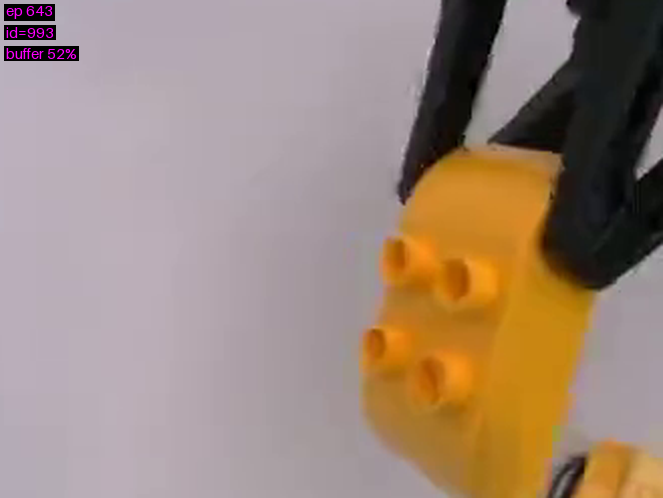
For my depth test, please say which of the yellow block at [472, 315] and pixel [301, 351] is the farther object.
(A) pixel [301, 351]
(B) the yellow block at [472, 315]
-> A
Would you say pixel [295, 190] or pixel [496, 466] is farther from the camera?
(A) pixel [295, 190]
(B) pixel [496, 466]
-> A
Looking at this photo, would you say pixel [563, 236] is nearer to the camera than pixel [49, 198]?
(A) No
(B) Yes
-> B
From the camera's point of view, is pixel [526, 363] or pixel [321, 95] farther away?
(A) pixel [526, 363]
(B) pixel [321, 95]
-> B
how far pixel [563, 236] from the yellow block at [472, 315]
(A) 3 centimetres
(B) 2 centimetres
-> B
